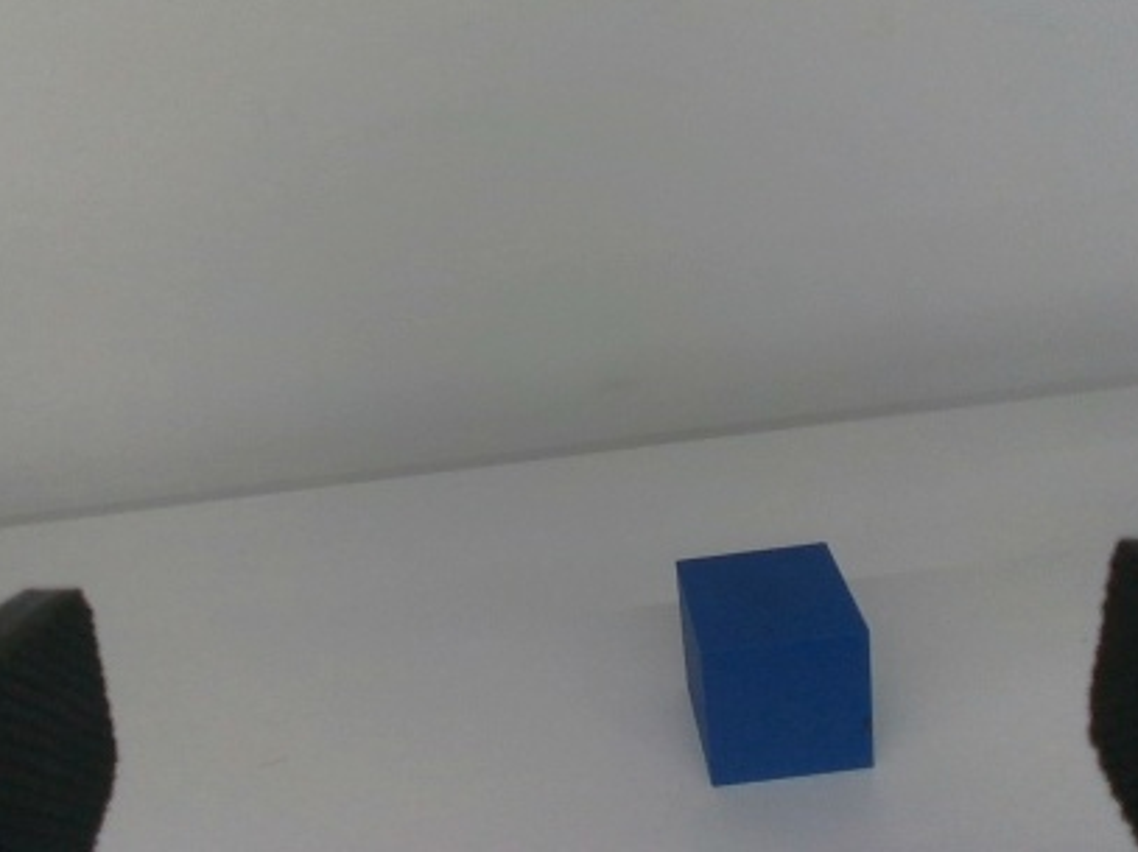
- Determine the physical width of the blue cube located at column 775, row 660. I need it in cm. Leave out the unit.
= 5.4
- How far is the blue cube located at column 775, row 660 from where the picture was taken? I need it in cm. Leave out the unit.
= 37.1
